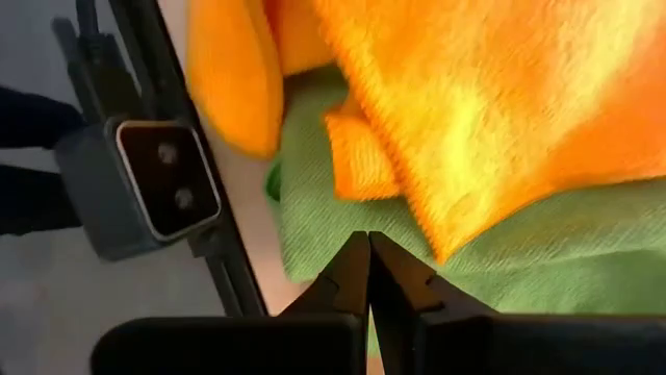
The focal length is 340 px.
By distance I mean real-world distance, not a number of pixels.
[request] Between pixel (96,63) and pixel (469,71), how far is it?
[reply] Estimated: 5.3 in.
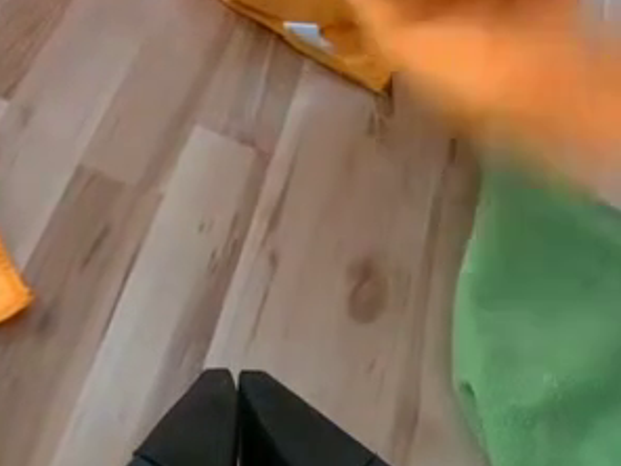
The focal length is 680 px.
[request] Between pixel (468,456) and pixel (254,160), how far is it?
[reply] Estimated: 6.9 in.
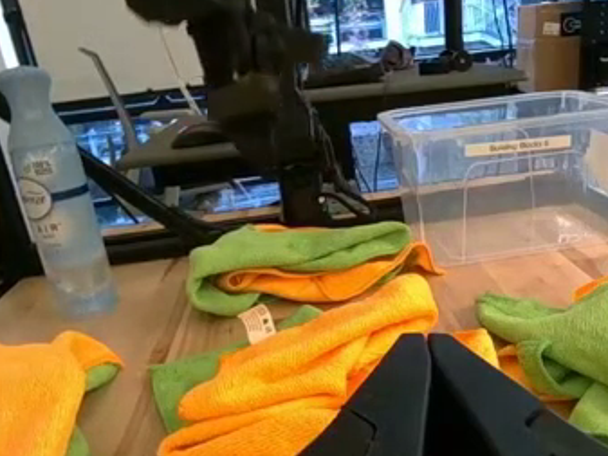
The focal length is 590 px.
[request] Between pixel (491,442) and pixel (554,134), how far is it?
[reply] Estimated: 22.0 in.
